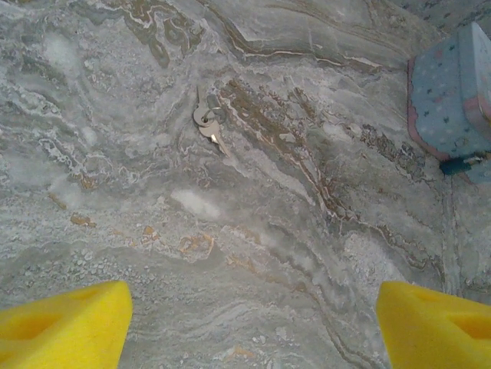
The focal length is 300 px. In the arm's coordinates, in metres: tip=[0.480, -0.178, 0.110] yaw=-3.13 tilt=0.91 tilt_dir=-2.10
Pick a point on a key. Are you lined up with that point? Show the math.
Key: at (203, 115)
Spot straight below the gripper: (163, 289)
Error right in the picture ≈ 0.017 m
Error up in the picture ≈ 0.111 m
Picture right, in the arm's axes = (cos(yaw), sin(yaw)) = (cos(-3.13), sin(-3.13)) = (-1.000, -0.012)
Picture up, in the arm's axes = (-sin(yaw), cos(yaw)) = (0.012, -1.000)
Move = error right * picture right + error up * picture up = 0.017 * (-1.000, -0.012) + 0.111 * (0.012, -1.000) = (-0.016, -0.111) m
Goal = tip + move = (0.480, -0.178) + (-0.016, -0.111) = (0.464, -0.289) m
Length of the move = sqrt((-0.016)^2 + (-0.111)^2) = 0.112 m
Lined up (within 0.02 m)? 0.112 >= 0.02, so no
